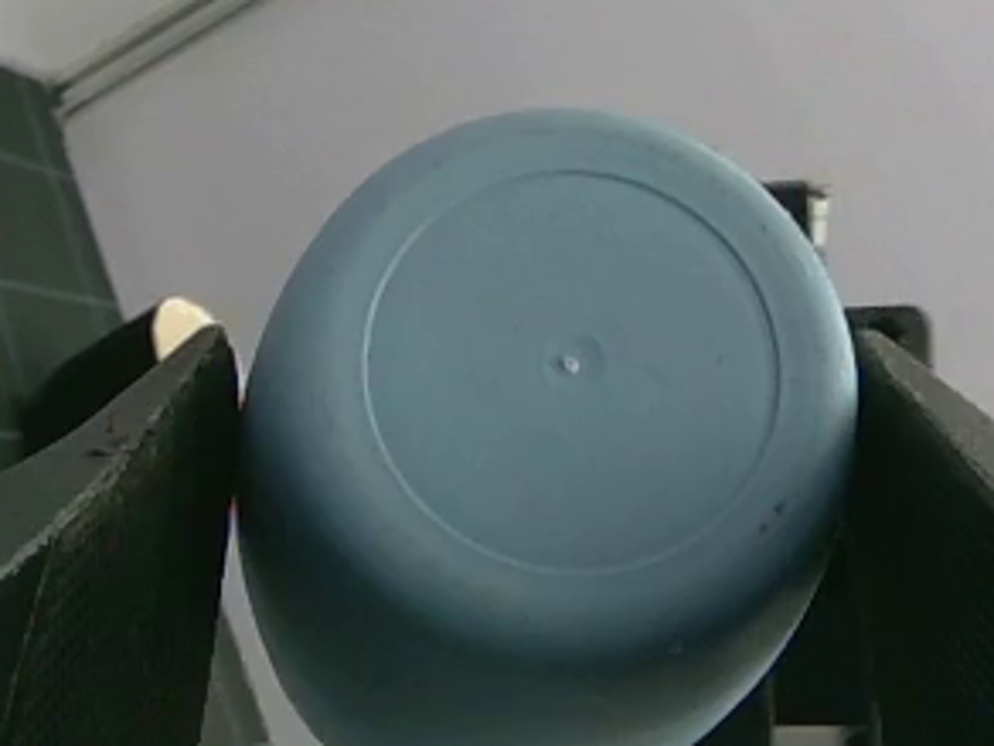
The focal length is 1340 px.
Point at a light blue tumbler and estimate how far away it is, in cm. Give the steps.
Location: (549, 410)
Endpoints: (251, 384), (824, 548)
Span in pixels = √((824 - 251)² + (548 - 384)²) = 596 px
True span ≈ 5.4 cm
Depth = focal length × true span / span in pixels = 1340 × 5.4 / 596 = 12.1 cm
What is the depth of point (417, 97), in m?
1.023
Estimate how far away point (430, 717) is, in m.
0.121
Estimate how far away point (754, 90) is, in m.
0.949
